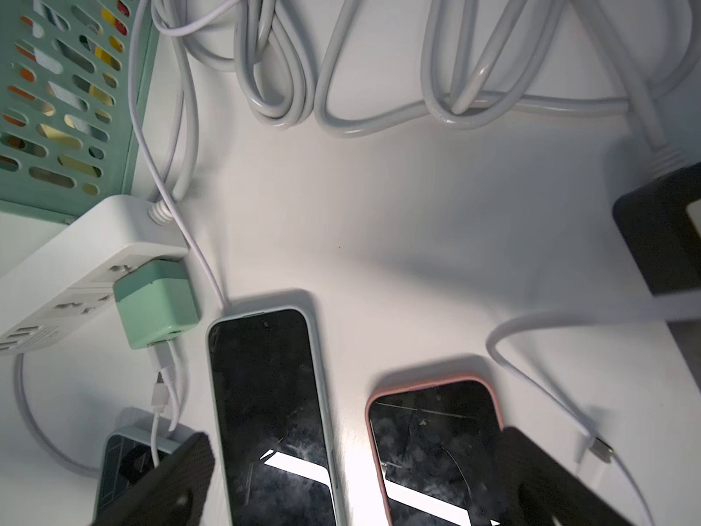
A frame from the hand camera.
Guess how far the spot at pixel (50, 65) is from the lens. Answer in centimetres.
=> 17.2 cm.
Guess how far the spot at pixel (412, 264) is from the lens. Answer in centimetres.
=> 17.9 cm.
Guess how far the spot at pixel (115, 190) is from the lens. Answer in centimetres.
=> 21.2 cm.
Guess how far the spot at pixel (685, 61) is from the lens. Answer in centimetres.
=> 15.5 cm.
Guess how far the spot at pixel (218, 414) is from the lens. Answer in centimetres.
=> 18.7 cm.
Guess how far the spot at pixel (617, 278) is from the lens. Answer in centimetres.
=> 15.7 cm.
